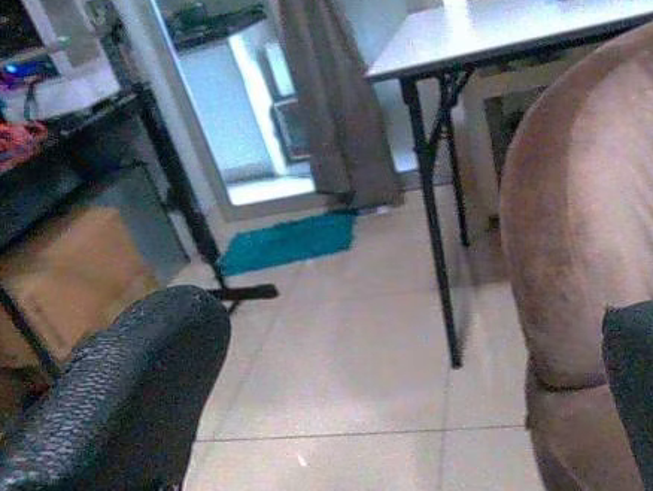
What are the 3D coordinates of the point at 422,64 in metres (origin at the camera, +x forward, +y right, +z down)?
(1.037, 0.167, -0.307)

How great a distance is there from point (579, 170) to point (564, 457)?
35.2 cm

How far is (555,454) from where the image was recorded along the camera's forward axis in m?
0.71

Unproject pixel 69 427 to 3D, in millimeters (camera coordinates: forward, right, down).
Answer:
(62, -26, 19)

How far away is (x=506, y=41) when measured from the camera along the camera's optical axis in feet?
3.33

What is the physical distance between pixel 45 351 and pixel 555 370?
1.08 meters

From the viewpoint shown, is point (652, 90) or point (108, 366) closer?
point (108, 366)

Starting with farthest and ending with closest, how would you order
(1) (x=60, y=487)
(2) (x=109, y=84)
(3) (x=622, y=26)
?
(2) (x=109, y=84) > (3) (x=622, y=26) > (1) (x=60, y=487)

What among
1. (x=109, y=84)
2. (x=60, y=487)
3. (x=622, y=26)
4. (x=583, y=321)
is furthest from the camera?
(x=109, y=84)

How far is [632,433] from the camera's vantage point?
8.3 cm

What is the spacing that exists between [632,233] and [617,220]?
34mm

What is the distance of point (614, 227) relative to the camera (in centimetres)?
73.8

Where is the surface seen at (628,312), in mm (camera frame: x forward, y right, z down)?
(91, 47, 11)

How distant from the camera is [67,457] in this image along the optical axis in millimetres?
60

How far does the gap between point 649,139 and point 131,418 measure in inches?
33.98

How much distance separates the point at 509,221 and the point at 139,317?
69.7 cm

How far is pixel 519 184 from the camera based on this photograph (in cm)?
74.2

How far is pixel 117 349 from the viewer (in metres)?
0.07

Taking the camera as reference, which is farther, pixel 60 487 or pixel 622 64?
pixel 622 64

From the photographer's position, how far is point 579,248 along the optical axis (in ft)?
2.29

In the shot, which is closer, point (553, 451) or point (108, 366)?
point (108, 366)

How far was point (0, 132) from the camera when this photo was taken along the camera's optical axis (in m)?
1.21
